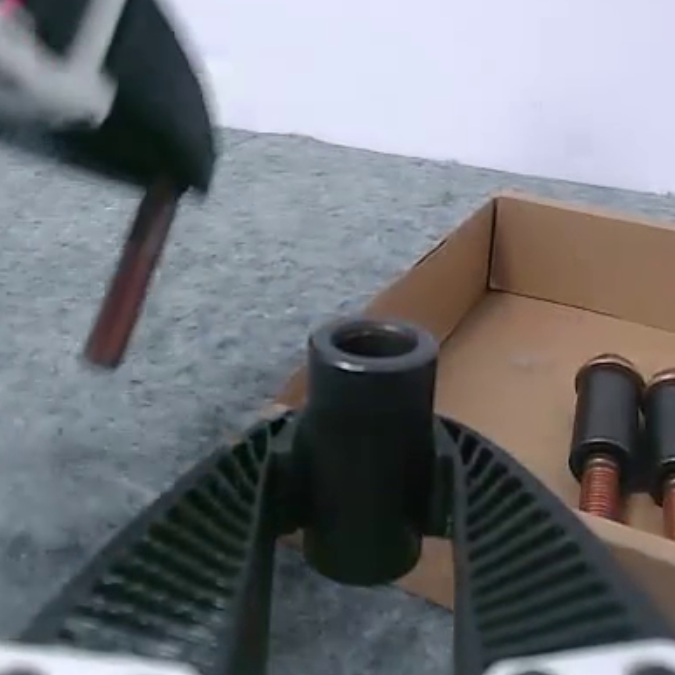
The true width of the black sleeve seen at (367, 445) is 0.020 metres.
